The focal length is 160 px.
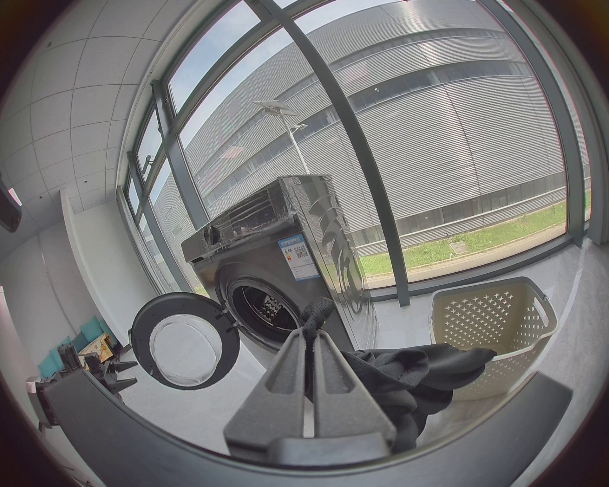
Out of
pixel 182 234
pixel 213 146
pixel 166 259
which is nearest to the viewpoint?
pixel 213 146

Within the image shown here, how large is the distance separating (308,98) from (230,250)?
0.940 meters

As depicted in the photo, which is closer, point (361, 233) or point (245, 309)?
point (245, 309)

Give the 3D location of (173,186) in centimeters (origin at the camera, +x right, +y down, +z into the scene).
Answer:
(-164.1, -70.9, 166.6)

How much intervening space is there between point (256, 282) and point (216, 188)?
1194 mm

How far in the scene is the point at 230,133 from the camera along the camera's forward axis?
1.051 metres

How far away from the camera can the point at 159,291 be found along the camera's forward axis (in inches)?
106.87

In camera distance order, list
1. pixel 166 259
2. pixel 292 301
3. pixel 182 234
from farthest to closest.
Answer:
pixel 166 259 > pixel 182 234 > pixel 292 301

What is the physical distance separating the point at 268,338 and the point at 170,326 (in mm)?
398

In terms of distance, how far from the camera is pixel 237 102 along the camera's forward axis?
937 mm

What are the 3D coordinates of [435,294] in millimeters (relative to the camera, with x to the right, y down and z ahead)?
(423, 167, 435)

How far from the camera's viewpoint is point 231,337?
0.618 metres

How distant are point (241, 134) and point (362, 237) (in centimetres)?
109.9

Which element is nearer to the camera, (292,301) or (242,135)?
(292,301)

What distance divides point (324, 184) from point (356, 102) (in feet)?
1.888

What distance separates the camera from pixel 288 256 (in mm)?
389

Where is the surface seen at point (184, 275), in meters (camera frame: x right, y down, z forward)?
(-1.988, 0.550, 2.345)

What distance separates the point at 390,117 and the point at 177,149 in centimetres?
188.5

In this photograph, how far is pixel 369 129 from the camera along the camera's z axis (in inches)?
27.94

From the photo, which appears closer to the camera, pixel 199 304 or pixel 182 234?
pixel 199 304

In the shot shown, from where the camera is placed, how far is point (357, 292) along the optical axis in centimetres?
57.4

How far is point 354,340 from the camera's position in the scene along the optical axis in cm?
45.0

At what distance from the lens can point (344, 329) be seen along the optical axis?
1.367 feet
